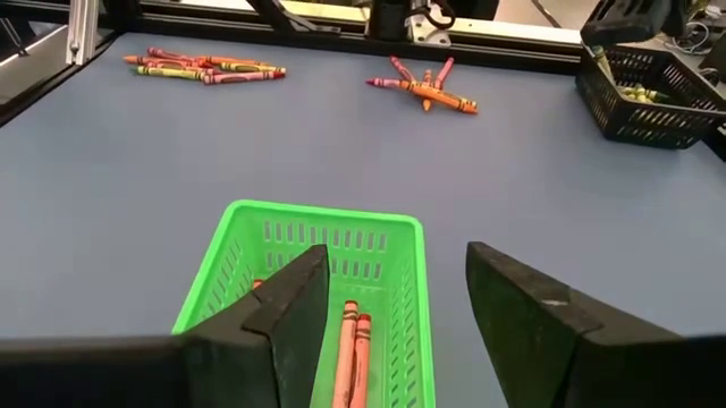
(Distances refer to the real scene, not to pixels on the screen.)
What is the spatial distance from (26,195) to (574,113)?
54.3 cm

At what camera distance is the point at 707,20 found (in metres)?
2.86

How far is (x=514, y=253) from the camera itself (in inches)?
10.94

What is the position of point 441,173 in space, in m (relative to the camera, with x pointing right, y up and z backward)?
(0.074, 0.026, -0.337)

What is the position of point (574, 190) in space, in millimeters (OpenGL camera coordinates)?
(195, 11, -335)

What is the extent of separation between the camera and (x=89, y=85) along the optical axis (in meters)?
0.40

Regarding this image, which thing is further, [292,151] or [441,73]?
[441,73]

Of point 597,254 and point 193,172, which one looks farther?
point 193,172

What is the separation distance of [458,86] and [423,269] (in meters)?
0.34

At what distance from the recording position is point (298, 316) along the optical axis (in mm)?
73

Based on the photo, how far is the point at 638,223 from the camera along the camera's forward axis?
1.017 feet

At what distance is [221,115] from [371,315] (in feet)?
0.87

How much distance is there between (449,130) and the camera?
388 millimetres

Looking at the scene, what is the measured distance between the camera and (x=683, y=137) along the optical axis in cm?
37.8

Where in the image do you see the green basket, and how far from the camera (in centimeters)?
[237,270], 21.1 centimeters

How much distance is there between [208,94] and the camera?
0.40 meters

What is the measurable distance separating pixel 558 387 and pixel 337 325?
17.2cm

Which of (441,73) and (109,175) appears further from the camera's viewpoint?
(441,73)
